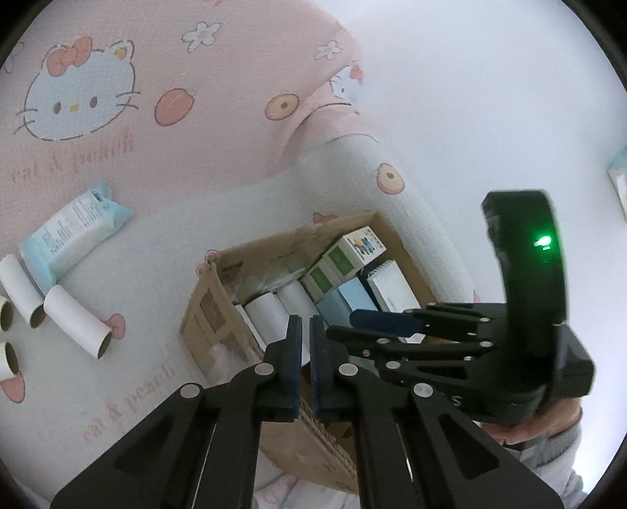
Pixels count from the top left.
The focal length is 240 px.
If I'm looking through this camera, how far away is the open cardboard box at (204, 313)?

18.2 cm

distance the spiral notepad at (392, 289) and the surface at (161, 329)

33.1 cm

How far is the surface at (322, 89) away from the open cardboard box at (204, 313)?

44.2 cm

